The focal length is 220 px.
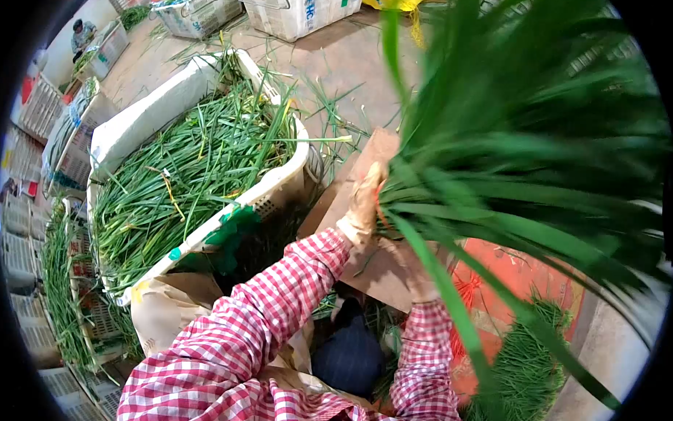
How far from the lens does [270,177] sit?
1.300ft

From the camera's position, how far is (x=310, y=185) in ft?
2.428

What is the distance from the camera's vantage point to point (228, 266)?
573 millimetres

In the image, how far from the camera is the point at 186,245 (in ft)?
1.182

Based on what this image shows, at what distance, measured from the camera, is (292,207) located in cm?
69.4

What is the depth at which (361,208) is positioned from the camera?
327 millimetres

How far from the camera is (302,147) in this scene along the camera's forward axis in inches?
16.07
